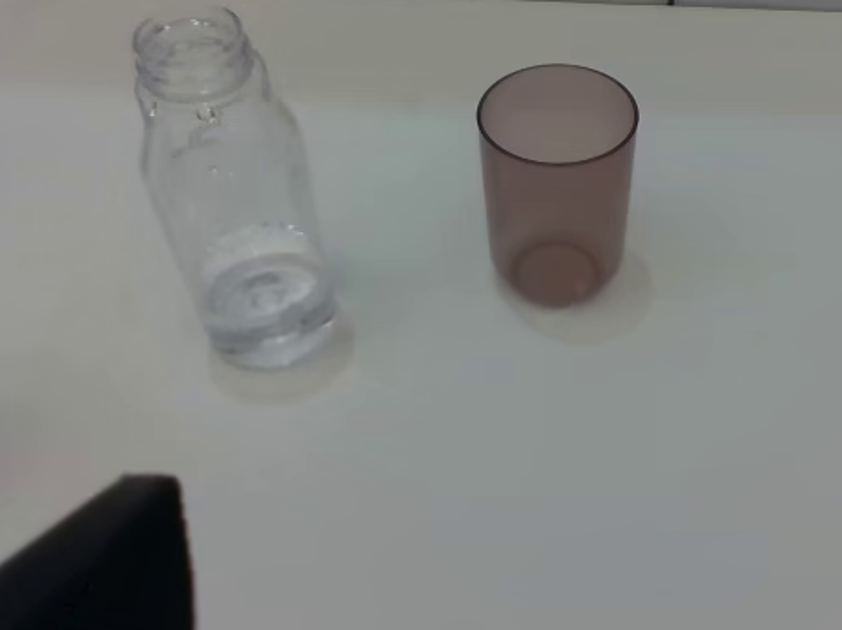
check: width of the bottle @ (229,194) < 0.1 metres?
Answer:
Yep.
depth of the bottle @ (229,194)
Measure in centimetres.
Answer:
It's roughly 41.9 centimetres from the lens.
